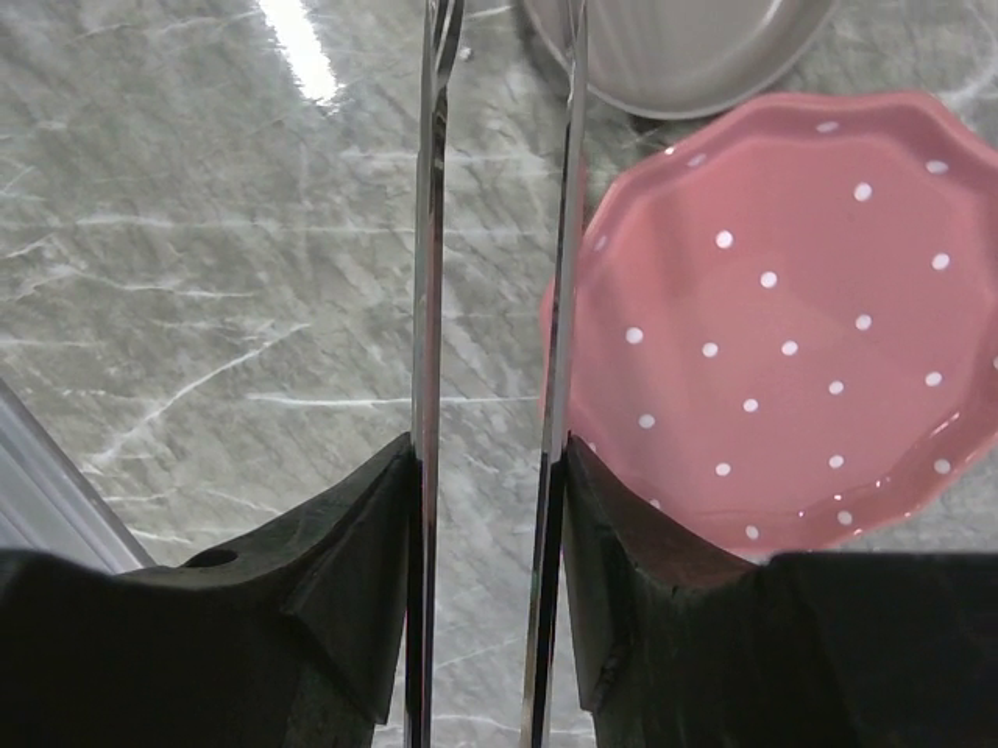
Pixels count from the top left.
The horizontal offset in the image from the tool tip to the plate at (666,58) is 6.0cm right.
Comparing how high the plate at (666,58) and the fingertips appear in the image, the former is higher.
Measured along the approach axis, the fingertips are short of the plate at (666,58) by 14.3cm.
